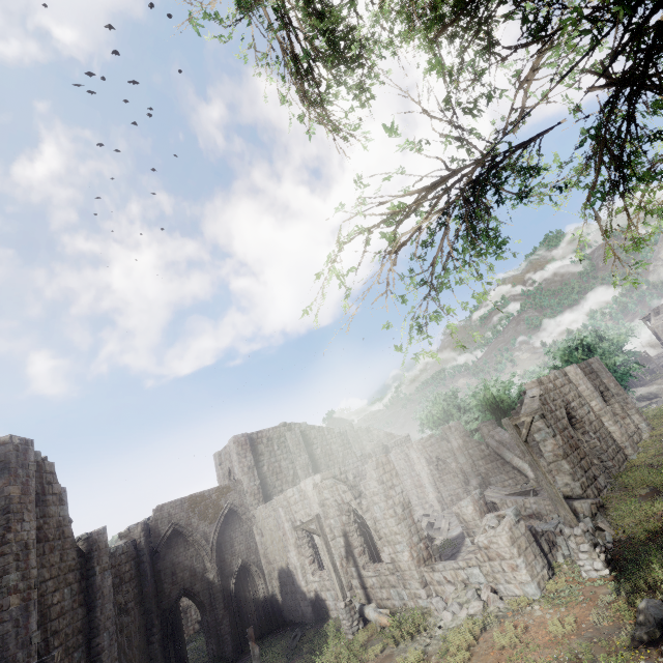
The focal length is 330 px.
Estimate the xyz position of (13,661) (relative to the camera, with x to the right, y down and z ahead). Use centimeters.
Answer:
(-1021, 1061, 1066)

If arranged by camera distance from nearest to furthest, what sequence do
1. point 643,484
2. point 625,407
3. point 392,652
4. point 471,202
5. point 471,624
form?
point 471,202, point 471,624, point 392,652, point 643,484, point 625,407

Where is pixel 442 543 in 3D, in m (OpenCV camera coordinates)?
(6.52, 12.40, 19.41)

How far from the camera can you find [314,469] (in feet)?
99.7

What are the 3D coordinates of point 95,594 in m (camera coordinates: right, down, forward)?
(-10.83, 12.07, 15.23)

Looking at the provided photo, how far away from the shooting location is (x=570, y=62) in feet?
7.87

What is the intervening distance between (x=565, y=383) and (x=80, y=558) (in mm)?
27330

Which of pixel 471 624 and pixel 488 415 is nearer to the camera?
pixel 471 624

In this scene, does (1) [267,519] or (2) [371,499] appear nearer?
(2) [371,499]

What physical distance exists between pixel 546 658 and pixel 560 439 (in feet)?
35.9

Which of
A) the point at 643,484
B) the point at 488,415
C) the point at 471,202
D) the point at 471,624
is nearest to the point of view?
the point at 471,202

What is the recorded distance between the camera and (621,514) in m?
12.7

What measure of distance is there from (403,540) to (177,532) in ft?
54.0

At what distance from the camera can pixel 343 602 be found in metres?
14.5

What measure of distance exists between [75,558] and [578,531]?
20334 millimetres

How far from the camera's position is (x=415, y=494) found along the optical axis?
31312 mm

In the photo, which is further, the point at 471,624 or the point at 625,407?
the point at 625,407

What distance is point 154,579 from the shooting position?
20156 millimetres

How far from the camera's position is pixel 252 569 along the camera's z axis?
2364 cm

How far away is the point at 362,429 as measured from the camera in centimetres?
4394

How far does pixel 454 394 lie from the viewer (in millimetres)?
48250

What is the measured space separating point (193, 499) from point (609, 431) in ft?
89.6

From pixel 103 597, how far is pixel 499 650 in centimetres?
1714
